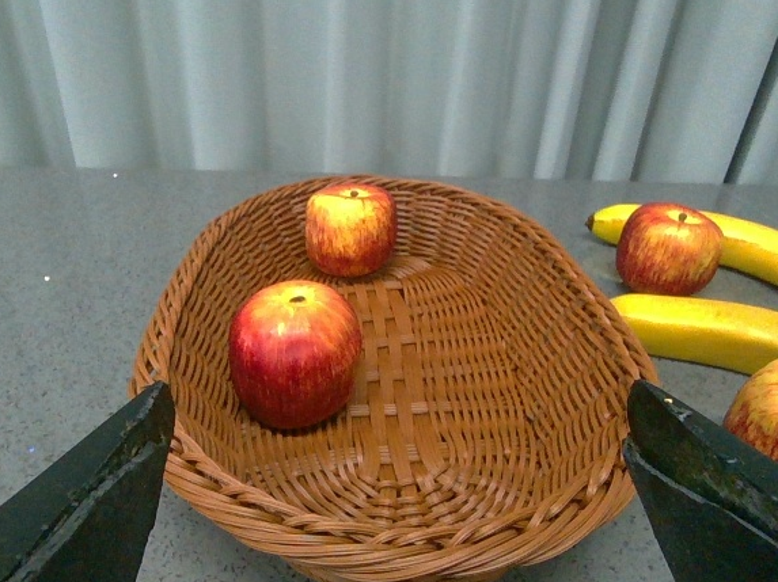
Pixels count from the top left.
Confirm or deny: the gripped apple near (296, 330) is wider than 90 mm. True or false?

False.

